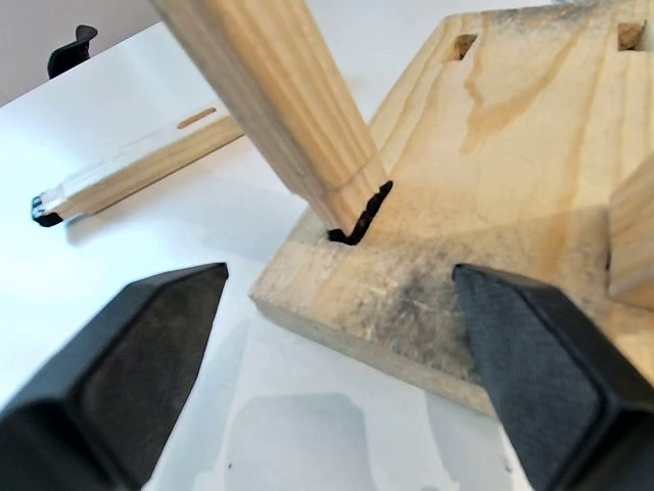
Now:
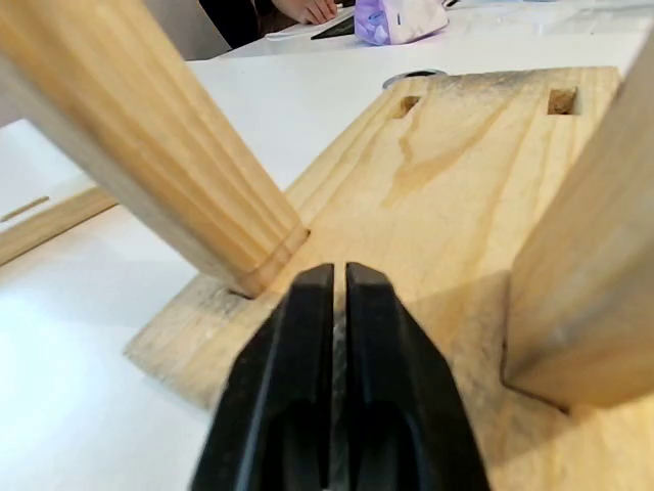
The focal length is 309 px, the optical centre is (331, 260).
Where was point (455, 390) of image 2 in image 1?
on the gripper
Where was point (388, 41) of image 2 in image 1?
out of view
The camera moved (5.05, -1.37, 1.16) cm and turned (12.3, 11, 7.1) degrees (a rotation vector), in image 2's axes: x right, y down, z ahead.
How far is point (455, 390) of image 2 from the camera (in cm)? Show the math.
Same point in image 1: it moves with the camera, so can't triangulate
Depth by eye ~ 6.0 cm
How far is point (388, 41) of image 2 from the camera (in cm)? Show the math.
Same point in image 1: out of view, so can't triangulate
Depth by eye ~ 42.0 cm
